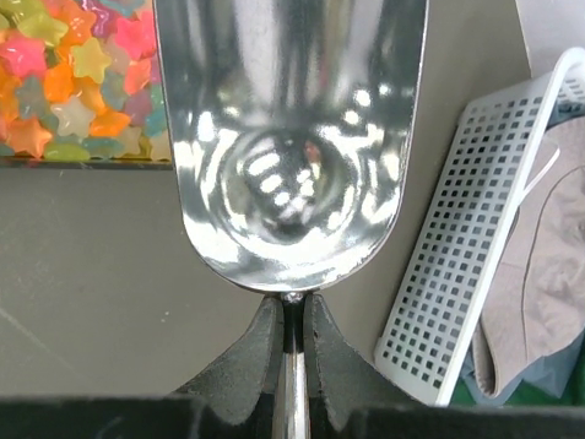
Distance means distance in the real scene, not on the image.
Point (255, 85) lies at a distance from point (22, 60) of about 17 centimeters.
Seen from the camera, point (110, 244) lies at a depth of 29 centimeters.
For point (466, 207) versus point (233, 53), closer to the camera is point (233, 53).
